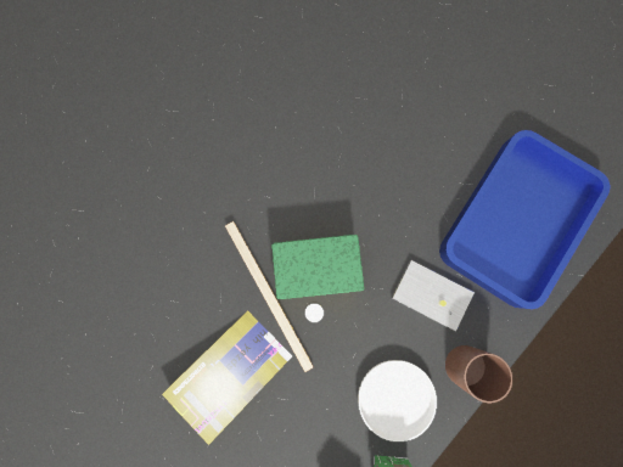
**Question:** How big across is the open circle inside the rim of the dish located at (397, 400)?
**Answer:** about 3.0 inches

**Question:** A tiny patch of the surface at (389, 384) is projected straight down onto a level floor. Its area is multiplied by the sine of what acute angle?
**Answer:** about 90 deg

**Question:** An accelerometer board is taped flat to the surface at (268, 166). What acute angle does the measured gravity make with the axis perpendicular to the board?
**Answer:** about 0 deg

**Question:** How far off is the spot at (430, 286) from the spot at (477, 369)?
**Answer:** about 4.0 inches

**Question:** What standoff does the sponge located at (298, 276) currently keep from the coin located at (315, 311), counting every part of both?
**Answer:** about 0.4 inches

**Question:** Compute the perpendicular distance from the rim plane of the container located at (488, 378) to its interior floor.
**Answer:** about 2.4 inches

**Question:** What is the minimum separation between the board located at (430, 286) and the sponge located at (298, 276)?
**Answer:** about 1.4 inches

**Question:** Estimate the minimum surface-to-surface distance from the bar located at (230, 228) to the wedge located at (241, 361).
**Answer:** about 0.2 inches

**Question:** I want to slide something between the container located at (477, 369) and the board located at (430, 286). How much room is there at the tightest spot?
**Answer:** about 0.7 inches

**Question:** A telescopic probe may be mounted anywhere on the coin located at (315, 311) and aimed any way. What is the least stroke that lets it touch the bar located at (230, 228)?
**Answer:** about 0.7 inches

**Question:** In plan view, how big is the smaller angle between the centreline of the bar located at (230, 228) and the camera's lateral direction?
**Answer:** about 60 deg

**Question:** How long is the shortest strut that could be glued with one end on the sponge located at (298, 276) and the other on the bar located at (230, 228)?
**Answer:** about 0.2 inches

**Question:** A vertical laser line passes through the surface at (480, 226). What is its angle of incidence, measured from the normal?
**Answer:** about 0 deg

